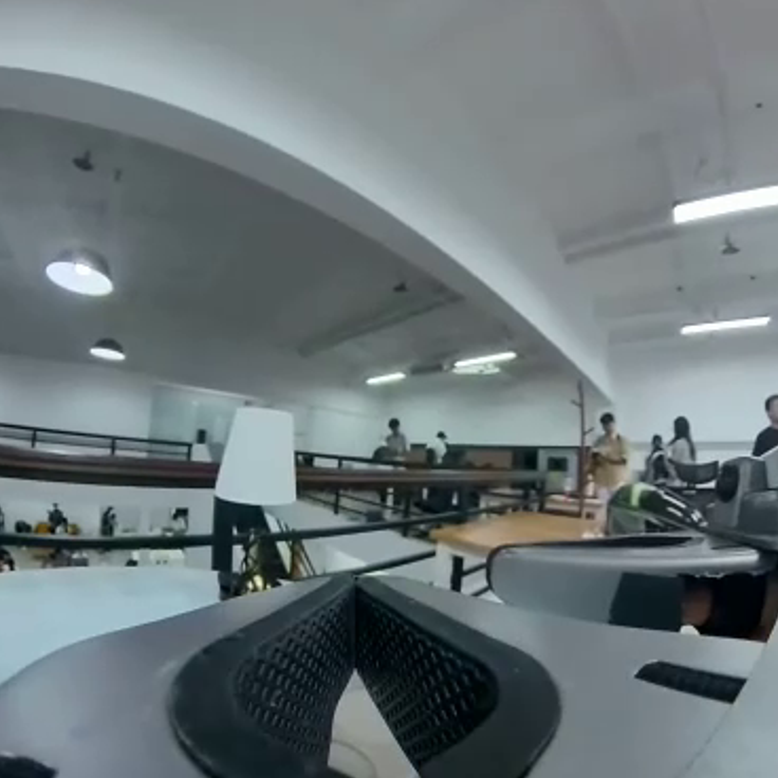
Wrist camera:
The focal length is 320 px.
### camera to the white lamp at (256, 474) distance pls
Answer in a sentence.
The distance from the camera to the white lamp at (256, 474) is 21.4 in.

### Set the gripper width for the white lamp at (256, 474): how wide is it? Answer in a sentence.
The physical width of the white lamp at (256, 474) comes out to 5.0 in.

